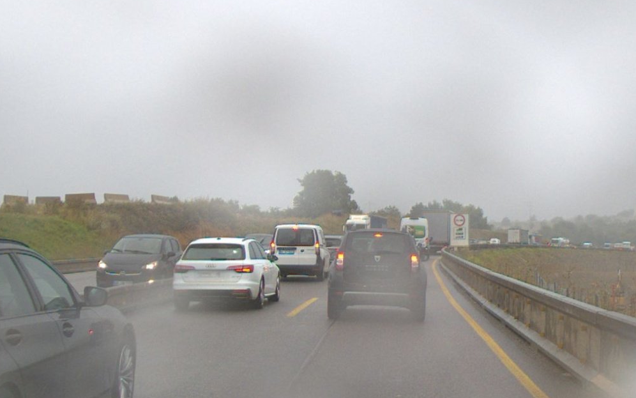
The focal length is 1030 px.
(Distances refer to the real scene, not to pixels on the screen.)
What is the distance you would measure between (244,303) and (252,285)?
0.37 meters

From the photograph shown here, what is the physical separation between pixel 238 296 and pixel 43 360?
13.9 metres

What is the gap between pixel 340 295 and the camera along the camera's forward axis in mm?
18053

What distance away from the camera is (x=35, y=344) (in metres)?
6.19

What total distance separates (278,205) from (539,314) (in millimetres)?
5339

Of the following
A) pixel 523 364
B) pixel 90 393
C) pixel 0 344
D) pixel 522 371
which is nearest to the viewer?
pixel 0 344

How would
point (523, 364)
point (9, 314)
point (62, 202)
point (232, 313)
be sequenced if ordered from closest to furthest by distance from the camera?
point (9, 314), point (523, 364), point (232, 313), point (62, 202)

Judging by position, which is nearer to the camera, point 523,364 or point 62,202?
point 523,364

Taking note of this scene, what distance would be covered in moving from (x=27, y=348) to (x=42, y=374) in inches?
17.5

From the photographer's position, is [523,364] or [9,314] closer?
[9,314]

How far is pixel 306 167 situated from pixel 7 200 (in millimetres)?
57705

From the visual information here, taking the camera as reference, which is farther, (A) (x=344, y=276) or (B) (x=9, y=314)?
(A) (x=344, y=276)

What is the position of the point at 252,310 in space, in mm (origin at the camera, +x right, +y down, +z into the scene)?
(-1286, 2093, 20412)

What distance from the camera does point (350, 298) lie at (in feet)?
59.1

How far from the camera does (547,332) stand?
14.0m

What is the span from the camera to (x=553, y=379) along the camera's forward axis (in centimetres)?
1121

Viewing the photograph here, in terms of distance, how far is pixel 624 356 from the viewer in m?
9.49

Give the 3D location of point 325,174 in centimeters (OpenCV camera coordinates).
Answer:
(15, -41, 1817)

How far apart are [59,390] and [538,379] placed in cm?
727

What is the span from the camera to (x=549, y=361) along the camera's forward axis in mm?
13470

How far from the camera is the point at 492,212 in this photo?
63621mm

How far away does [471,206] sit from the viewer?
63962 millimetres

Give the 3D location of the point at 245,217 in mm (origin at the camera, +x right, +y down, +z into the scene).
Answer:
(-1406, 347, 20279)
